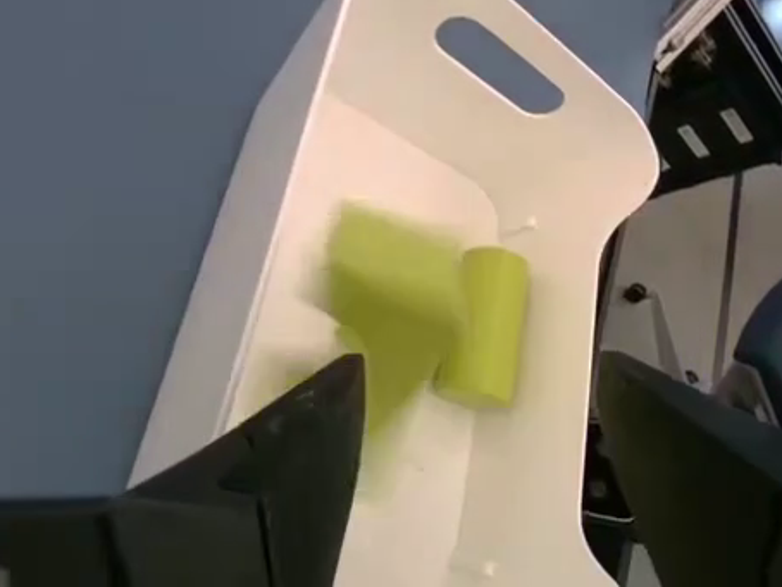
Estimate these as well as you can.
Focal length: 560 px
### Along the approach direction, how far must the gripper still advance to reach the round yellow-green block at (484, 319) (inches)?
around 3.9 in

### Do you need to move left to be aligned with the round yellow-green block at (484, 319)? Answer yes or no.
no

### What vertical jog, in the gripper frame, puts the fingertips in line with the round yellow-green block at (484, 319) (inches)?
down: 1.2 in

